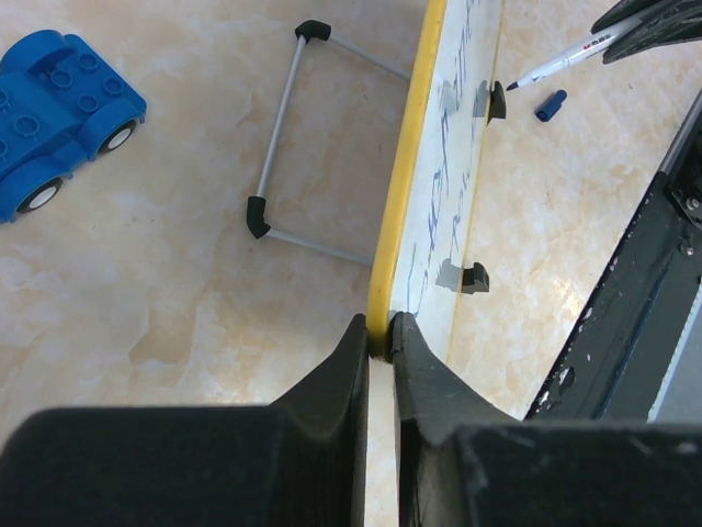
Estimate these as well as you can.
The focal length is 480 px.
Query: Would the gripper have to move left or right to meet the blue toy car?
Result: Left
Query: Give the along-axis distance from the fingertip plane to the blue toy car.
Result: 9.6 cm
Query: How far is the marker displaced sideways from the gripper fingers?
Result: Right 12.1 cm
Query: Along the direction of approach, how far does the marker lie ahead of the tips?
Result: 18.0 cm
